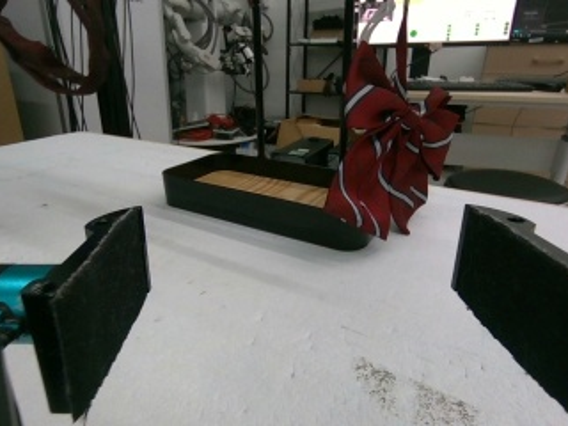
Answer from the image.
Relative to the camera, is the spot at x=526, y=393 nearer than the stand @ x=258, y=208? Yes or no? yes
